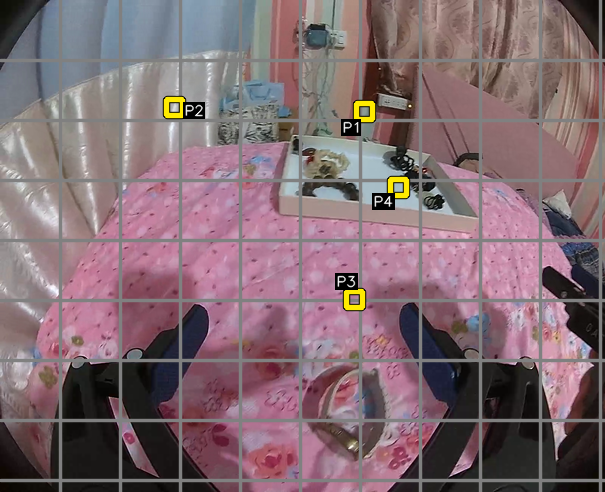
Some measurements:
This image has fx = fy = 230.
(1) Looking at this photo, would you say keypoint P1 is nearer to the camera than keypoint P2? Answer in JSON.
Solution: {"value": false}
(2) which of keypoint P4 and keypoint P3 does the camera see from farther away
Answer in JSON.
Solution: {"value": "keypoint P4"}
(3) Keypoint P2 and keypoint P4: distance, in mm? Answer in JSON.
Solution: {"value_mm": 550}
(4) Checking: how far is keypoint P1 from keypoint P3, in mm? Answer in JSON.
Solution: {"value_mm": 1076}
